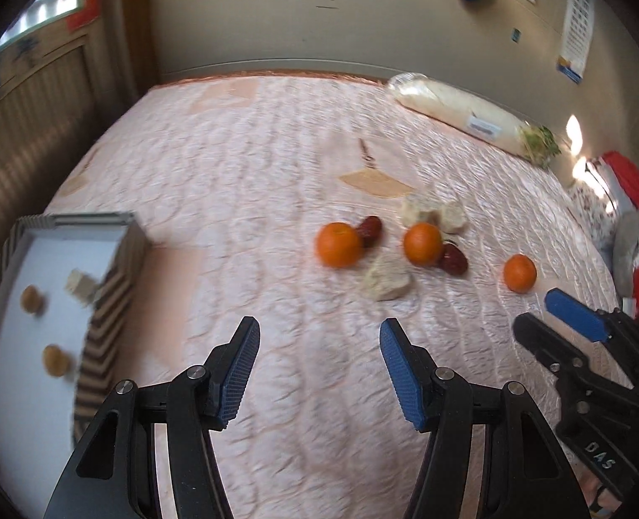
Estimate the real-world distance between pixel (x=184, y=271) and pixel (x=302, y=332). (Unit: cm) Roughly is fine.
About 10 cm apart.
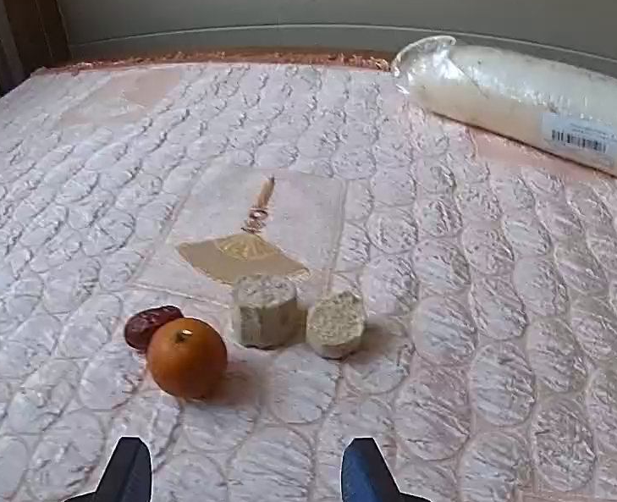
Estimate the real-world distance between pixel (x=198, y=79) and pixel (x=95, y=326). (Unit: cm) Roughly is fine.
About 35 cm apart.
